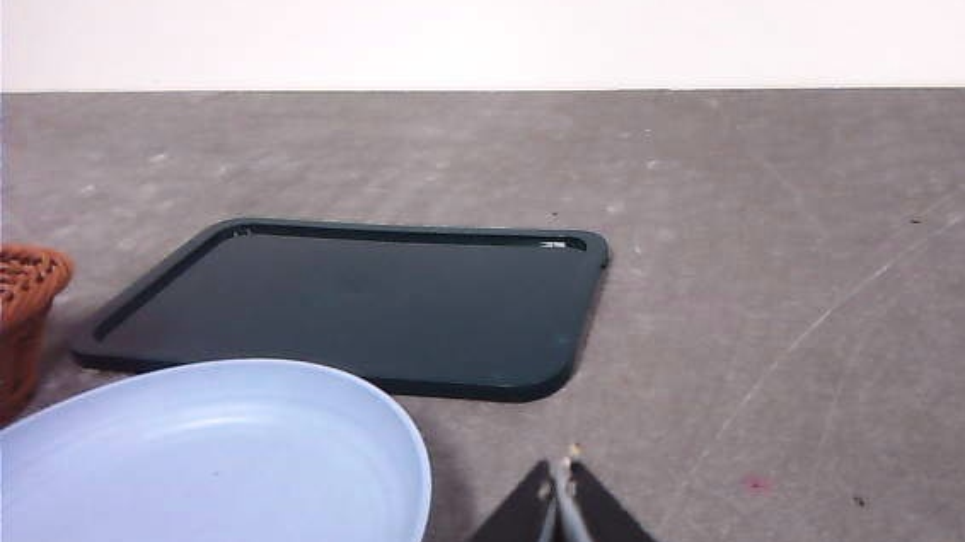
Question: In a right-to-left scan of the image, is the plate at (229,491) met before or after the midpoint?
Answer: After

Question: If I push the wicker basket at (36,273) from its left side, will it move away from the centre or toward the centre of the photo?
Answer: Toward the centre

